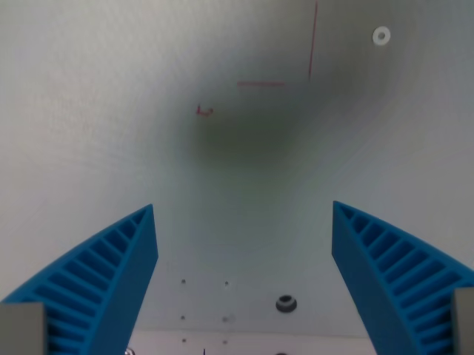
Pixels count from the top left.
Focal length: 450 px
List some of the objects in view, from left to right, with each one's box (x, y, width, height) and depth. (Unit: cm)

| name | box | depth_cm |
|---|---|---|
| black rubber grommet | [276, 295, 21, 19] | 38.0 |
| white washer | [373, 27, 18, 19] | 30.1 |

